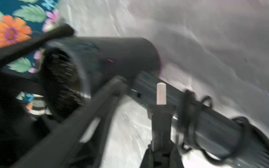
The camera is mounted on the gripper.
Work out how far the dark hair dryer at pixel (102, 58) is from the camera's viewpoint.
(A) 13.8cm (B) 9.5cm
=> (A) 13.8cm
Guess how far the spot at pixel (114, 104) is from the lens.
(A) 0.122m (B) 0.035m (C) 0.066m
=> (A) 0.122m
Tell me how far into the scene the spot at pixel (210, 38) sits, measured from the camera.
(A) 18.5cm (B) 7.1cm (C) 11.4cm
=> (A) 18.5cm
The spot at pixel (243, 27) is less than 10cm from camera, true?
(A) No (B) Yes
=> (A) No
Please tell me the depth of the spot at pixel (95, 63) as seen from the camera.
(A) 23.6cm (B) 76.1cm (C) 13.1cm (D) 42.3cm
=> (C) 13.1cm
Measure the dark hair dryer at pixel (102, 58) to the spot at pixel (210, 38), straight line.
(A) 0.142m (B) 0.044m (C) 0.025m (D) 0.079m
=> (A) 0.142m
